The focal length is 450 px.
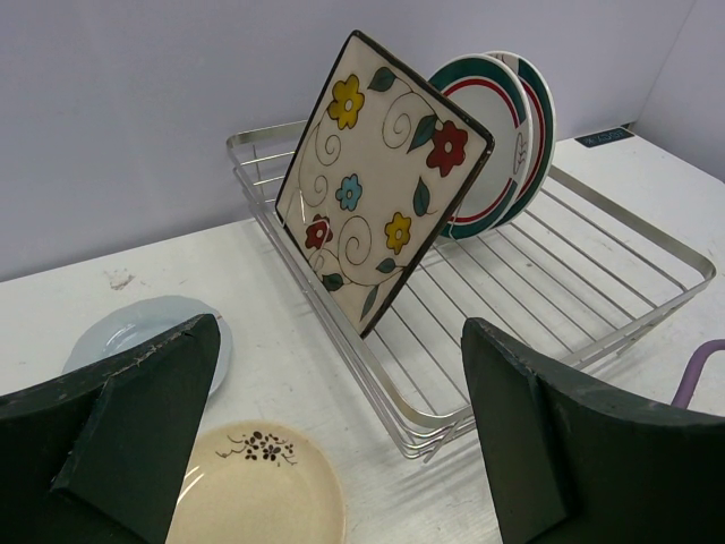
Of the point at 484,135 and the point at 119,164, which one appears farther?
the point at 119,164

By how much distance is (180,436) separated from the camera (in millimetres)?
120

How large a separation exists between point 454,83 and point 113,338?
44.7cm

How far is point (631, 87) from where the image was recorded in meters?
0.736

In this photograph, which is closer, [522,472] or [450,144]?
[522,472]

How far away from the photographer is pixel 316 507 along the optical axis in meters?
0.330

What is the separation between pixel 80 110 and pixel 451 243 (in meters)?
0.421

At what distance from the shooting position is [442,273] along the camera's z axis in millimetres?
515

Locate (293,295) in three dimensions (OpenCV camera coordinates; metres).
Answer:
(-0.066, 0.020, 0.487)

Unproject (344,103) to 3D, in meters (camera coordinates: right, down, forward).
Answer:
(-0.009, -0.164, 0.421)

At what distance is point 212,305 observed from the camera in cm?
47.3

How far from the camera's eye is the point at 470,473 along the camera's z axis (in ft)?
1.162

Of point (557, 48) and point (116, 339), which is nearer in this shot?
point (116, 339)

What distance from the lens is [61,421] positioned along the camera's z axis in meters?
0.073

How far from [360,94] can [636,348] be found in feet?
1.204

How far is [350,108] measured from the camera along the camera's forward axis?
41.6 centimetres

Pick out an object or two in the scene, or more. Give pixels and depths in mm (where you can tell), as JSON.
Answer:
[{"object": "rack", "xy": [636, 232]}, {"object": "white plates", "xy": [504, 118], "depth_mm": 447}, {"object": "square plate", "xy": [380, 169], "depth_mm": 390}, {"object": "blue-grey plate", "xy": [136, 334]}, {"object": "cream plate", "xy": [256, 489], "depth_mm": 340}]

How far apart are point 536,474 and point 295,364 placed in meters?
0.351
